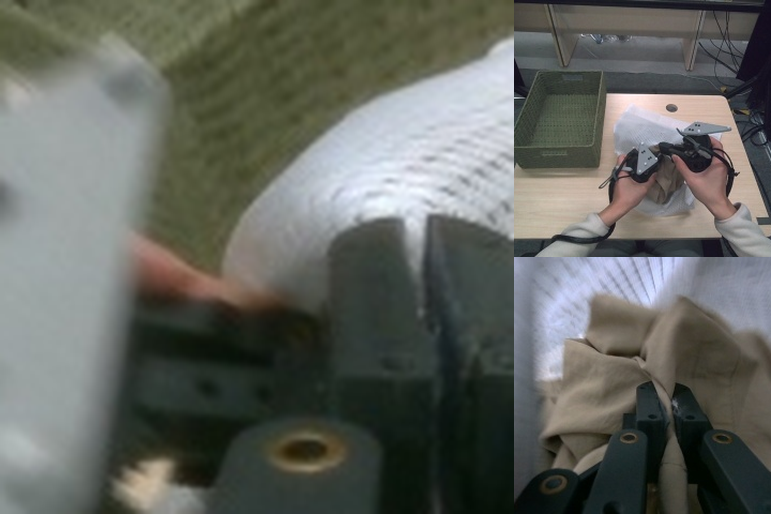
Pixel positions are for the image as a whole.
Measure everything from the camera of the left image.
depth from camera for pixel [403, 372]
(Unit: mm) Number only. 79
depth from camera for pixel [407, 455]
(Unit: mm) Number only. 78
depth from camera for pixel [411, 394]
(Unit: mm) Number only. 78
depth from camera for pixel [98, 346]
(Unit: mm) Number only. 101
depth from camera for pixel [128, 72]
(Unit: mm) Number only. 117
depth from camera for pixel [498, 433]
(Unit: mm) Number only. 76
